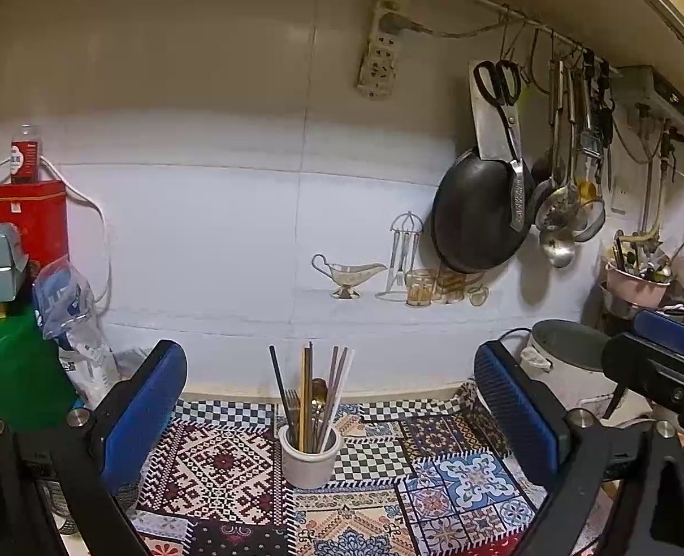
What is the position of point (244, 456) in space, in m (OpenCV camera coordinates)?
(-0.161, 0.306, 0.520)

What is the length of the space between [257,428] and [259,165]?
0.464m

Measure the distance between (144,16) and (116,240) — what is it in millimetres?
384

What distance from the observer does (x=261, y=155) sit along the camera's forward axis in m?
0.501

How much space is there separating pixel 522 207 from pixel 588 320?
546 mm

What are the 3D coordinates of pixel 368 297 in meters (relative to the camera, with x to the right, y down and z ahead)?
(0.048, 0.034, 0.618)

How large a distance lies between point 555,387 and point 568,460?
0.633 m

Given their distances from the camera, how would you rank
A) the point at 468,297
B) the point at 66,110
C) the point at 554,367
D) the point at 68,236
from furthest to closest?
the point at 468,297, the point at 554,367, the point at 68,236, the point at 66,110

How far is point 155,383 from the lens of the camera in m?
0.089

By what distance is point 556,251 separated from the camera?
0.585m

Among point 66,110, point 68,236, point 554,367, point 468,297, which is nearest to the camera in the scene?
point 66,110

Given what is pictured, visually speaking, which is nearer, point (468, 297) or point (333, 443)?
point (333, 443)

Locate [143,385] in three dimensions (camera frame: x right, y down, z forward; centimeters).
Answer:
(-5.5, 3.1, 8.3)

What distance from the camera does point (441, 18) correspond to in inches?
18.11

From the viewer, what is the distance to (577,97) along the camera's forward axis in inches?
19.07

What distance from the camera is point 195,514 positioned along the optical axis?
0.383 meters

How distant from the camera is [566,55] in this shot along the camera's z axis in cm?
47.1

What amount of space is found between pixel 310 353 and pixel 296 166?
29.3 cm

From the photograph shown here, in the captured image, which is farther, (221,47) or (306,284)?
(306,284)

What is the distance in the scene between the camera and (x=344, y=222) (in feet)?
1.848

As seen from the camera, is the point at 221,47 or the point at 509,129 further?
the point at 509,129

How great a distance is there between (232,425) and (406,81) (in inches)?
26.79

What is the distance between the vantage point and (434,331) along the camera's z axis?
67.4cm
